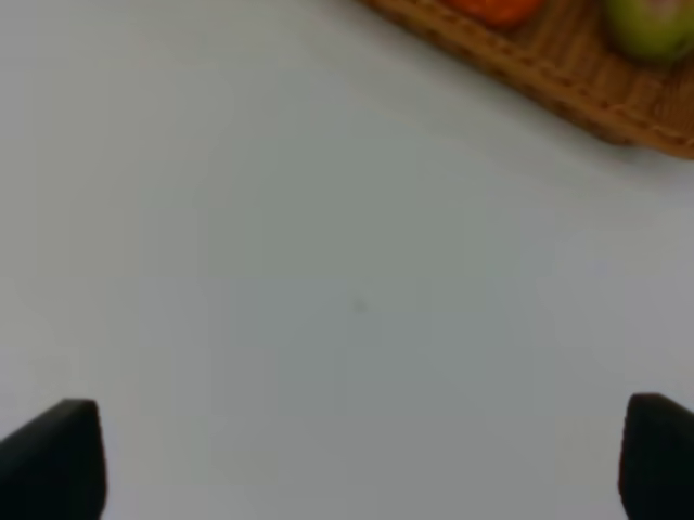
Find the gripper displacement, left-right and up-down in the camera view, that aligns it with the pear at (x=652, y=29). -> Right: 7.6 in, then up: 2.0 in.
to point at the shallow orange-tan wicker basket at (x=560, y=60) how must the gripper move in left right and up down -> Right: 5.9 in, then up: 1.2 in.
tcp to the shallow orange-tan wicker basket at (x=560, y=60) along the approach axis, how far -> About 15.3 in.
